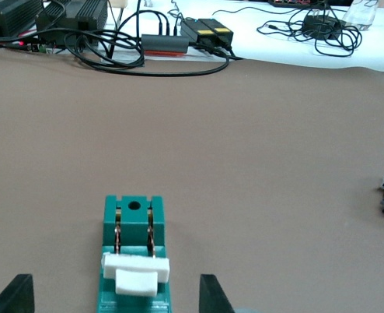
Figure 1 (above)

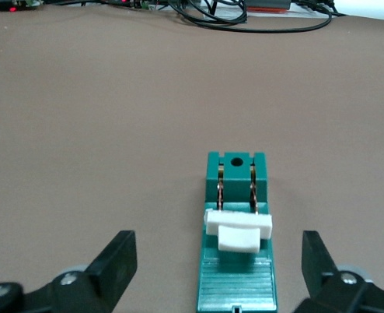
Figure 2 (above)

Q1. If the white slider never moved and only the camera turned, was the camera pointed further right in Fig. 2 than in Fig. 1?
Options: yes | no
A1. no

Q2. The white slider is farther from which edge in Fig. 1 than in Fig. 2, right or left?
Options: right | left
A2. right

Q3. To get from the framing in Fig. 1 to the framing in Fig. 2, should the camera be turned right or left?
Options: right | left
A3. left

